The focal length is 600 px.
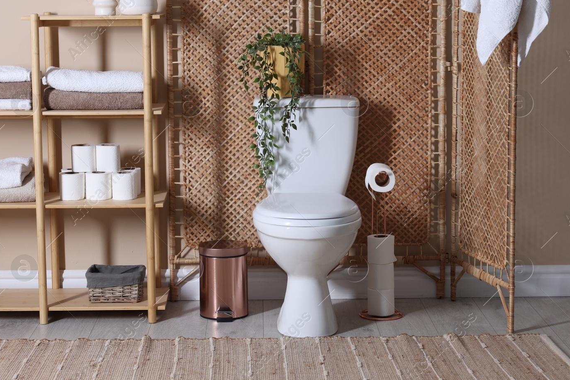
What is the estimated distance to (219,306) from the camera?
2.46 m

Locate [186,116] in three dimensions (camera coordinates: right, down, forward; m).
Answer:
(-0.43, -0.32, 2.62)

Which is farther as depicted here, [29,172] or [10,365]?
[29,172]

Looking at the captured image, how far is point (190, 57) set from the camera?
2.58 metres

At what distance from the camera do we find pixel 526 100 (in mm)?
2656

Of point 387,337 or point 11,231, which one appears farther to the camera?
point 11,231

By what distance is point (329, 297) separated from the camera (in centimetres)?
230

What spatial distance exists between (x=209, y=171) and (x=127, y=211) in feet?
1.37

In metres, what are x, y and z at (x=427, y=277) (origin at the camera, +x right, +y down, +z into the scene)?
(0.65, 0.40, 2.76)

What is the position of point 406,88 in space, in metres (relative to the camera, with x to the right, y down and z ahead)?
(0.53, -0.44, 2.64)

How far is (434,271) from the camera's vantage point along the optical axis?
2.77 meters

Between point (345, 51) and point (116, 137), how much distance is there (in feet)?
3.53

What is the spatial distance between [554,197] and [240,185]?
141 cm

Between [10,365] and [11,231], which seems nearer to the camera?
[10,365]

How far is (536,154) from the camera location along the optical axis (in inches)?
106

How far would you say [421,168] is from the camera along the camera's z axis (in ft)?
8.83

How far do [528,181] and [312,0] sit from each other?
126cm

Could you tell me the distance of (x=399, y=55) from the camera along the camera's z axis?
261 centimetres

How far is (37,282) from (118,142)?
0.74m

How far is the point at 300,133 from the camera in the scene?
8.06 ft

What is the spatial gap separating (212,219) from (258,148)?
0.42 metres
